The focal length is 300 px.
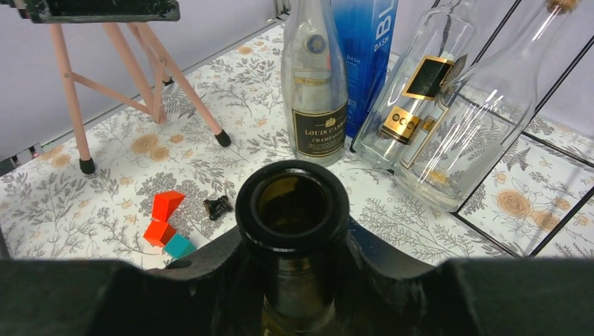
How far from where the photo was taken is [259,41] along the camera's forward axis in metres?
0.682

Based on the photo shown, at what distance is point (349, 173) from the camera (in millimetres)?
442

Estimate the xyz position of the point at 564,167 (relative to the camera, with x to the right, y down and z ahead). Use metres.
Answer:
(0.368, -0.005, 0.417)

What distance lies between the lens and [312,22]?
0.966 ft

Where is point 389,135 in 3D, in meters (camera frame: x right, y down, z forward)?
(0.114, -0.046, 0.387)

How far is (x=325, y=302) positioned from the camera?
0.378ft

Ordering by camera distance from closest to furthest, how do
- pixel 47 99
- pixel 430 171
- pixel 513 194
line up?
1. pixel 430 171
2. pixel 513 194
3. pixel 47 99

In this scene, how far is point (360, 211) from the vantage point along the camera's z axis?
403mm

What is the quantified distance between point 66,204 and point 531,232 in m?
0.637

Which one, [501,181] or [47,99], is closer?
[501,181]

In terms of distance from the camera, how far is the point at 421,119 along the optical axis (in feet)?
1.217

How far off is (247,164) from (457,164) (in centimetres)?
28.8

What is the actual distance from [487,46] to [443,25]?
5.9 cm

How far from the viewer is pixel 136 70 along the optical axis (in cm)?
45.1

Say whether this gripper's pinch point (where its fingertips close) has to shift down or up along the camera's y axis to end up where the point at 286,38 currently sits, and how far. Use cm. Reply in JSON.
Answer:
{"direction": "up", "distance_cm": 15.9}

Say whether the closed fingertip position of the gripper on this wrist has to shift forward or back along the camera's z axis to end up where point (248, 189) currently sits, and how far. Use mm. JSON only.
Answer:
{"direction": "back", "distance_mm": 52}

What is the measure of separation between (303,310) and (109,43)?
0.678 metres

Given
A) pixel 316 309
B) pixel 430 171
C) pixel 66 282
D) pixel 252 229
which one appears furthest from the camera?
pixel 430 171

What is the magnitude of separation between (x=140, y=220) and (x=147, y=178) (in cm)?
7.4

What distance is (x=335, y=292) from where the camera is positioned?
12.0 centimetres

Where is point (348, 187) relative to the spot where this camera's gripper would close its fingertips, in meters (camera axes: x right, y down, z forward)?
(0.069, 0.004, 0.278)

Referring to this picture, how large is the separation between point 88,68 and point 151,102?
0.217 m

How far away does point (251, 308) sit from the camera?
0.329ft

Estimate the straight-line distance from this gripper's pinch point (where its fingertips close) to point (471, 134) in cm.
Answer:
26.1

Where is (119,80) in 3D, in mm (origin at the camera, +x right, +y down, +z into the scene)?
(-384, -193, 639)

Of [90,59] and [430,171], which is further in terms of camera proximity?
[90,59]

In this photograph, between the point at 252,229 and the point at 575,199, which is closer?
the point at 252,229
